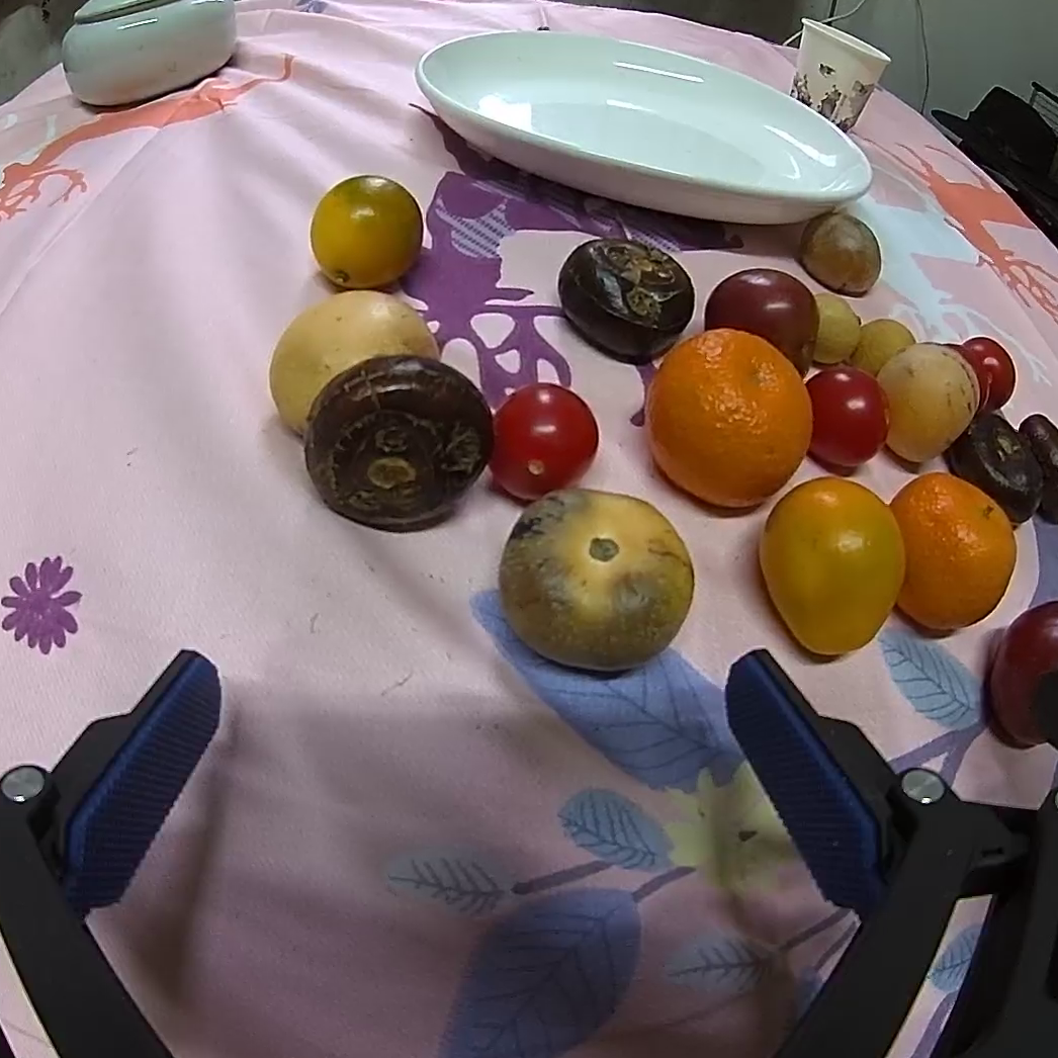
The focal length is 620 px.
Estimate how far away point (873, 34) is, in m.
0.787
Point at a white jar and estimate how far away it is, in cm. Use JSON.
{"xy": [153, 32], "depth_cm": 30.0}
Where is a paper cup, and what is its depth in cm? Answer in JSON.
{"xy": [838, 69], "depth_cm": 30.8}
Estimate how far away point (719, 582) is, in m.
0.147
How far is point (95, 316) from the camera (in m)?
0.191
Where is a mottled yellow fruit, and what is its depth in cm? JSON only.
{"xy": [349, 329], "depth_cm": 15.2}
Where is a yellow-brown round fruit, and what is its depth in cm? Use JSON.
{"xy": [597, 576], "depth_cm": 11.8}
